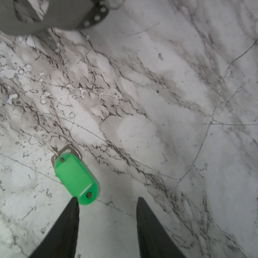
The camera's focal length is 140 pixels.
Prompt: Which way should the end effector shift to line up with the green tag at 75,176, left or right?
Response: Left, I think.

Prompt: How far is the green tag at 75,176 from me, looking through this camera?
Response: 12.8 centimetres.

